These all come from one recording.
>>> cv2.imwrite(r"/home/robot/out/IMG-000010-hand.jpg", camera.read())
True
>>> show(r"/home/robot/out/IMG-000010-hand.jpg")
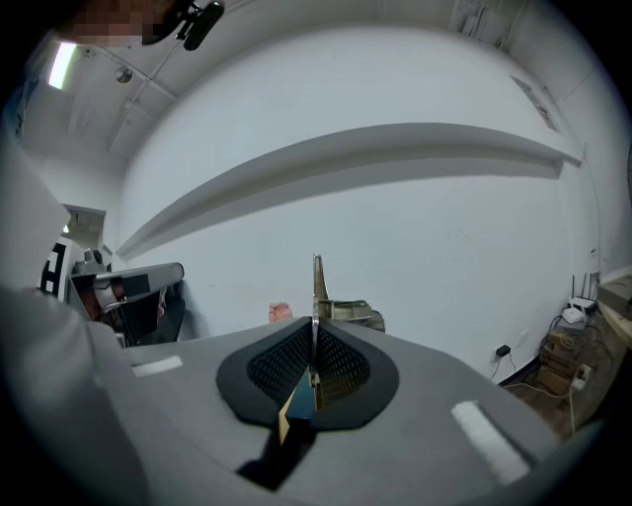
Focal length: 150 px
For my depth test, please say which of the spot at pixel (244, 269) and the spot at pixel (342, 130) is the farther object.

the spot at pixel (244, 269)

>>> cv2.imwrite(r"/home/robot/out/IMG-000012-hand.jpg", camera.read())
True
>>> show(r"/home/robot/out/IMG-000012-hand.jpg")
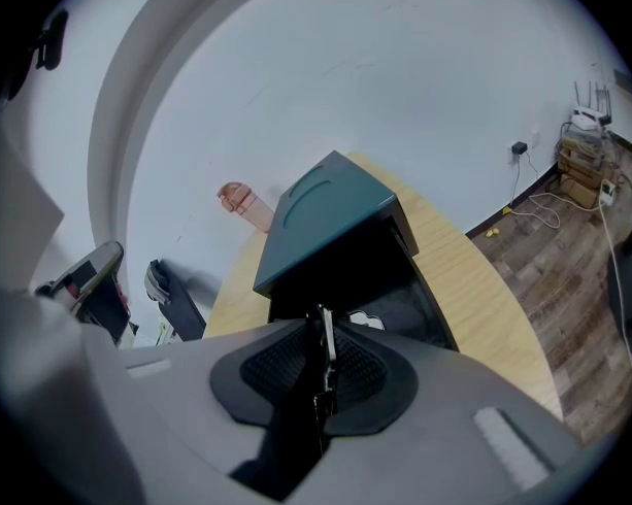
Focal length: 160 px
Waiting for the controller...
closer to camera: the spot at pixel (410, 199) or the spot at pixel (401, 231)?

the spot at pixel (401, 231)

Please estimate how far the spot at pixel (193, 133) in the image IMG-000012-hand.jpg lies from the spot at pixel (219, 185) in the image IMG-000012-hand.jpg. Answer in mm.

around 203mm

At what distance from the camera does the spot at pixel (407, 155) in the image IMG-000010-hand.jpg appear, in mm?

around 552mm

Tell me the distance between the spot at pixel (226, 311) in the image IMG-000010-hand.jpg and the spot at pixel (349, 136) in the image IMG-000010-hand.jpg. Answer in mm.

around 1034mm

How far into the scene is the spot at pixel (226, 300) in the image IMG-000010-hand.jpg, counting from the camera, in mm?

around 728mm

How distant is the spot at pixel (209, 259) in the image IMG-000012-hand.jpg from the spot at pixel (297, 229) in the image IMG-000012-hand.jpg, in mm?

around 794mm

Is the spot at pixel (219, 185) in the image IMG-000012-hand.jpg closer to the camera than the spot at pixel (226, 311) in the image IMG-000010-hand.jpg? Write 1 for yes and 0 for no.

1

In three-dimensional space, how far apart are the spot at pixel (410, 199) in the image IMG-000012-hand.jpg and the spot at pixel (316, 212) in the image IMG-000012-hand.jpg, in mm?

around 121mm

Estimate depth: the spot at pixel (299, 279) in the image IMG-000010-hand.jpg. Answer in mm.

around 641mm

